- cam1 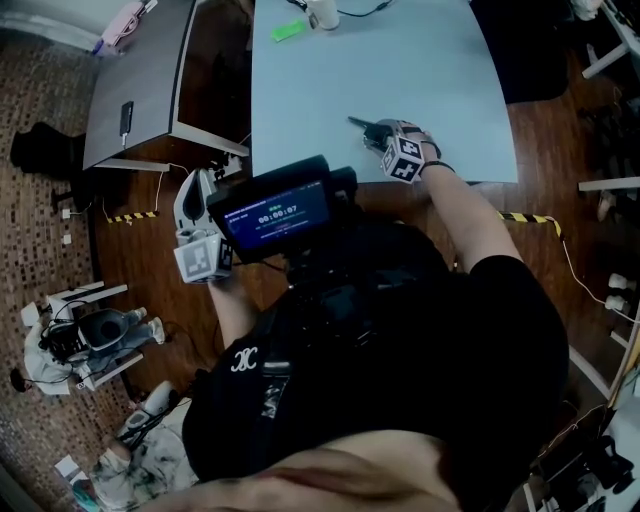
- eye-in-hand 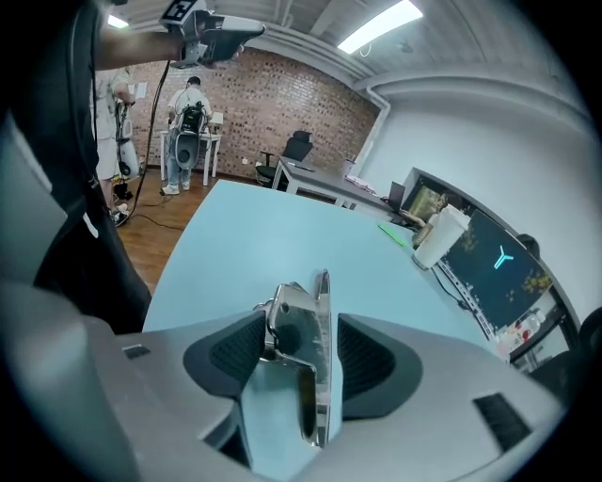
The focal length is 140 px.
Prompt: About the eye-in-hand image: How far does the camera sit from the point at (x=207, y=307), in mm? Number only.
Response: 114

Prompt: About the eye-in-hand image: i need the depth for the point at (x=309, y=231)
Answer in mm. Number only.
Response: 284

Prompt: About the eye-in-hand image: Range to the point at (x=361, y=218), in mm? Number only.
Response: 458

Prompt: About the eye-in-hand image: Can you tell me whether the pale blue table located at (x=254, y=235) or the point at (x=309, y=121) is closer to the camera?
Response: pale blue table located at (x=254, y=235)

